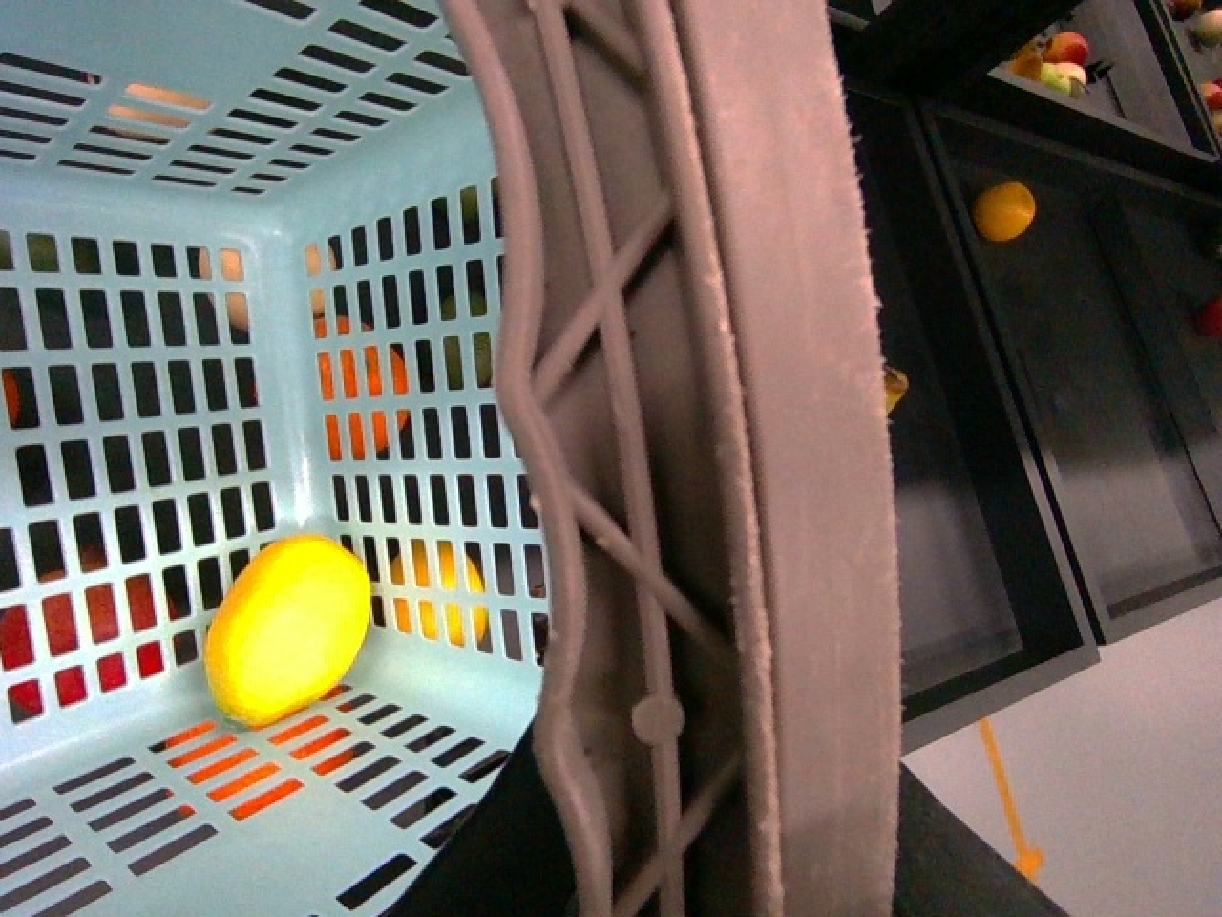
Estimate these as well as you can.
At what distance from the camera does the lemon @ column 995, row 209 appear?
approx. 106.1 centimeters

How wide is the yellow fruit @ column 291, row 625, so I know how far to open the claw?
approx. 5.4 centimeters

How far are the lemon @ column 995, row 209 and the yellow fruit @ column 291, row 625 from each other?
approx. 110.1 centimeters

